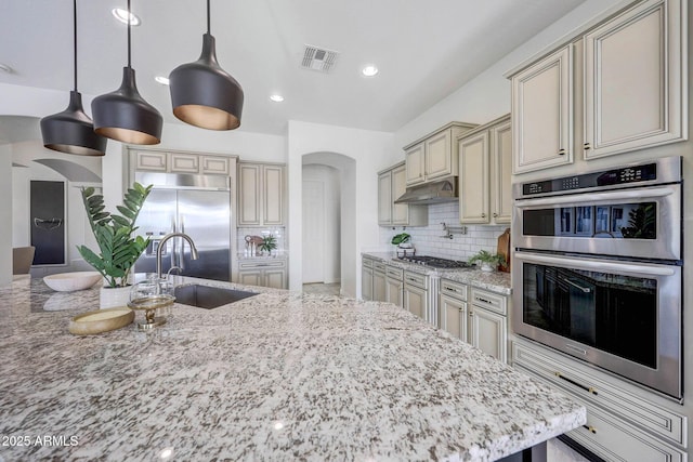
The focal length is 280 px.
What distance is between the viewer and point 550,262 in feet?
5.46

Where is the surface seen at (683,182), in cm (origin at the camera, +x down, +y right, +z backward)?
(-20, 142, -118)

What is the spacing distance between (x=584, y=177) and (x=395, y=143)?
3406mm

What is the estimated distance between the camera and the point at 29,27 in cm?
220

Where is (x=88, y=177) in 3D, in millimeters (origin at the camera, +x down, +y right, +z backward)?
(-1111, -5410, -5875)

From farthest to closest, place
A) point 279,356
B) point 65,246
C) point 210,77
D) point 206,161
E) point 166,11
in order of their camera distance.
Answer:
point 65,246
point 206,161
point 166,11
point 210,77
point 279,356

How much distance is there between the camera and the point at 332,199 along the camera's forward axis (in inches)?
254

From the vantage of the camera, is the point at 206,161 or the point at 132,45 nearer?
the point at 132,45

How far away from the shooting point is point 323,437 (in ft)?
1.79

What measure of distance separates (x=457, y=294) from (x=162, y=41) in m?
3.34

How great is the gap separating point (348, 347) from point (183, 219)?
11.9ft

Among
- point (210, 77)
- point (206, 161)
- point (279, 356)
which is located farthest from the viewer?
point (206, 161)

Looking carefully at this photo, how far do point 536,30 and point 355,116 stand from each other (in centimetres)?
222

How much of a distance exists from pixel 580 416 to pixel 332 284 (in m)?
5.86

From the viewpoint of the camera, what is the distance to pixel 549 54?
168cm

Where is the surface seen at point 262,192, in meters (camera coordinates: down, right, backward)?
(-0.62, -1.33, -4.44)

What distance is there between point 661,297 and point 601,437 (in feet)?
2.71

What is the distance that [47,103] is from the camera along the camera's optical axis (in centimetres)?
320

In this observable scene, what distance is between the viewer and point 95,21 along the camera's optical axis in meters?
2.14

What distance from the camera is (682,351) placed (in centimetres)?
117

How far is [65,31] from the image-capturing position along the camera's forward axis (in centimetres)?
225

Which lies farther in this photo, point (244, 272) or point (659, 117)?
point (244, 272)

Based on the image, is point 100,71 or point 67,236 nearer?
point 100,71
